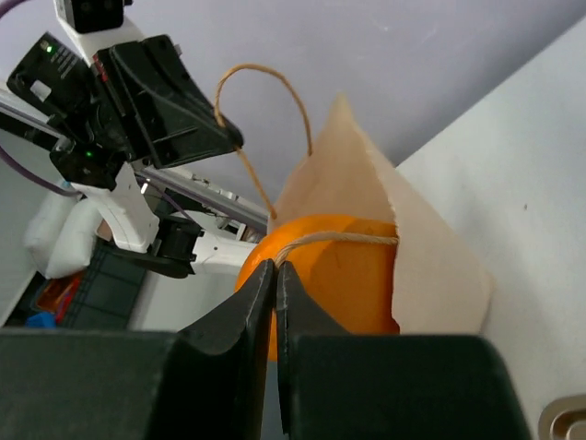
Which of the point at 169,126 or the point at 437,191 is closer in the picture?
the point at 169,126

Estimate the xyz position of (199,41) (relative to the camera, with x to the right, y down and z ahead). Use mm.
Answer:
(-165, -314, 634)

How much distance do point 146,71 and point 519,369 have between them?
482mm

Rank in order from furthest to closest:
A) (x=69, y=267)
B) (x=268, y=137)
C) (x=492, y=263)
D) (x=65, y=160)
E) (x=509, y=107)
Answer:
(x=69, y=267) > (x=268, y=137) > (x=509, y=107) > (x=492, y=263) > (x=65, y=160)

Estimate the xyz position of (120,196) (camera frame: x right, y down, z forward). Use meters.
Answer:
(-0.231, -0.031, 0.480)

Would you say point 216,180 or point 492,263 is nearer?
point 492,263

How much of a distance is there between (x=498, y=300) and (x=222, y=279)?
2.584m

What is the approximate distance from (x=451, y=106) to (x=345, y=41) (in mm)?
243

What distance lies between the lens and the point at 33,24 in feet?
2.086

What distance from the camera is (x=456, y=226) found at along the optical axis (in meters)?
0.562

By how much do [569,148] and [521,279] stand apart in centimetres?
18.0

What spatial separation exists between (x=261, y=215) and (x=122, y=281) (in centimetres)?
180.9

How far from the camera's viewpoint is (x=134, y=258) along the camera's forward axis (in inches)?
23.32

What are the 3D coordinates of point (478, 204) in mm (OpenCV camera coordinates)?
(280, -24, 542)

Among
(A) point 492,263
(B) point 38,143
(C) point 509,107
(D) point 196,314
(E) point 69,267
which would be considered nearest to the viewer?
(A) point 492,263

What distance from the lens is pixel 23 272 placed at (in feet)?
7.532

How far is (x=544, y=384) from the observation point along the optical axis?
0.373 metres

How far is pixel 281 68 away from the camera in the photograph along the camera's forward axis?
0.662 meters

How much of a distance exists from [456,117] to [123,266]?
2.331 m

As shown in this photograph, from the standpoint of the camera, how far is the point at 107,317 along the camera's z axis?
221.7 cm

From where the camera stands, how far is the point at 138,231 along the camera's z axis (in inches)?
21.83

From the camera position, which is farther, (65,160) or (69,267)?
(69,267)

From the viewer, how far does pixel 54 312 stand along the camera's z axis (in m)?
2.158
